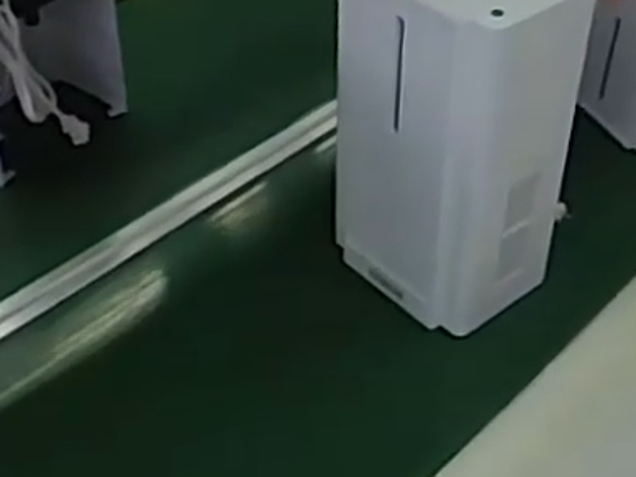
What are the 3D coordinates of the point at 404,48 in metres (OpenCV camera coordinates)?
(0.074, -0.162, 0.871)

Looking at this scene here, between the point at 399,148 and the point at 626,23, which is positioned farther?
the point at 626,23

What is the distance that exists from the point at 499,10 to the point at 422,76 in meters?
0.094

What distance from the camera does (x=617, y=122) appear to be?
1241mm

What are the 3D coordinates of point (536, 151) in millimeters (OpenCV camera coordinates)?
(198, -79, 924)

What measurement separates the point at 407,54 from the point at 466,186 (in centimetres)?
12.5

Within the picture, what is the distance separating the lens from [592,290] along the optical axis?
1.075 metres

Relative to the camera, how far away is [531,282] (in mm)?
1041

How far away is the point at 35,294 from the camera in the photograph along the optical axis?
1.071 m

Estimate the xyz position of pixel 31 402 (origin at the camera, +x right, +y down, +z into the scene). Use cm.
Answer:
(-25.2, 14.4, 93.1)

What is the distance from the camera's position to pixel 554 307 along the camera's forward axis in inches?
40.96

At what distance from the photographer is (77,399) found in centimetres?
93.2

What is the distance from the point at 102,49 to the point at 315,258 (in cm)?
37.6

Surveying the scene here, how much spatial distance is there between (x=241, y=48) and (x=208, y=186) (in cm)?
61.2

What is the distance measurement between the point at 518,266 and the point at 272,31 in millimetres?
792

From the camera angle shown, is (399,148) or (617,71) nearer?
(399,148)

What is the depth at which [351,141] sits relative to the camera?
992 millimetres

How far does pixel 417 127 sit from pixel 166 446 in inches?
14.02

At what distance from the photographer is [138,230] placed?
112.6 cm

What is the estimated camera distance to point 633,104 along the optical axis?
3.968 ft
